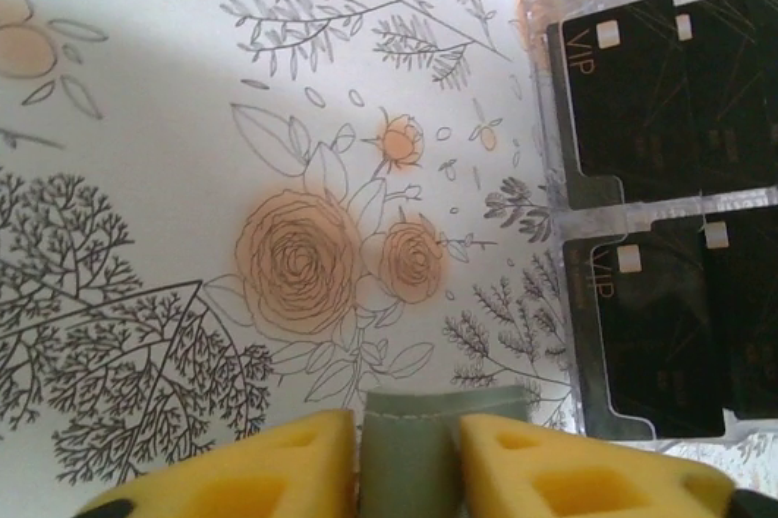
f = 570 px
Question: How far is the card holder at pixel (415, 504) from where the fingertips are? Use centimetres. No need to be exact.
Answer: The distance from the fingertips to the card holder at pixel (415, 504) is 1 cm.

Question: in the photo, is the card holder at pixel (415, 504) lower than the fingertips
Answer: Yes.

